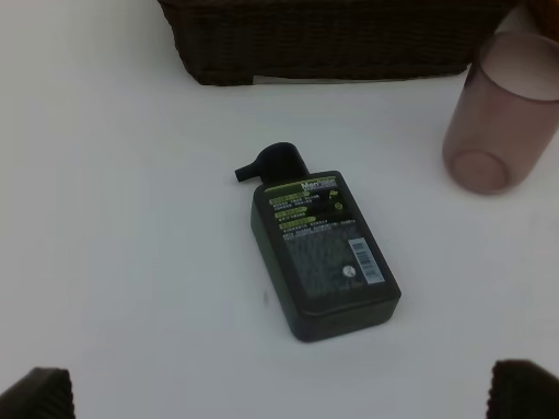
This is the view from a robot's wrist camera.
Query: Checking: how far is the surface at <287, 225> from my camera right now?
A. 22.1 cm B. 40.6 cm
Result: B
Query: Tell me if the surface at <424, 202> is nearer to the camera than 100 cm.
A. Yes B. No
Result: A
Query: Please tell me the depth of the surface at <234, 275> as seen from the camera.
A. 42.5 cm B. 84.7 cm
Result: A
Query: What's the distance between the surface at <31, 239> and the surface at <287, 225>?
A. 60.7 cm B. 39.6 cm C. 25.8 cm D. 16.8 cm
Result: D
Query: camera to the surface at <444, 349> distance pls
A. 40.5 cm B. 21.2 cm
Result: A
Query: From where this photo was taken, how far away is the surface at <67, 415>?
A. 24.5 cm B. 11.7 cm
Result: B
